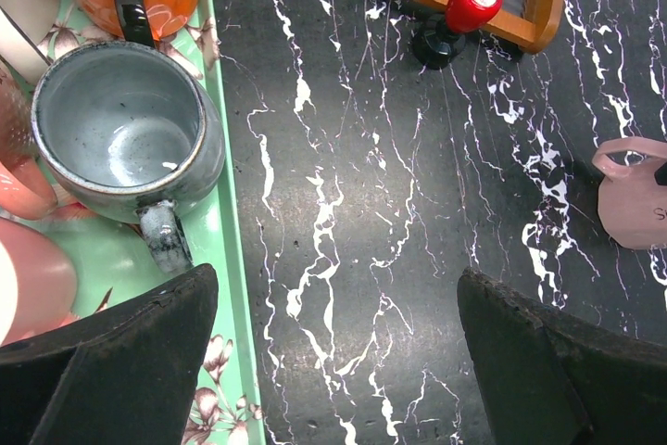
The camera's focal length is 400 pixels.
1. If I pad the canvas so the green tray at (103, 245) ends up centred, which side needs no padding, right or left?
right
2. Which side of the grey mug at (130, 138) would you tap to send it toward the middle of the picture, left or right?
left
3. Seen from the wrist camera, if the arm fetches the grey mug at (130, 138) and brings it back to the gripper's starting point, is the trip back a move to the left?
no
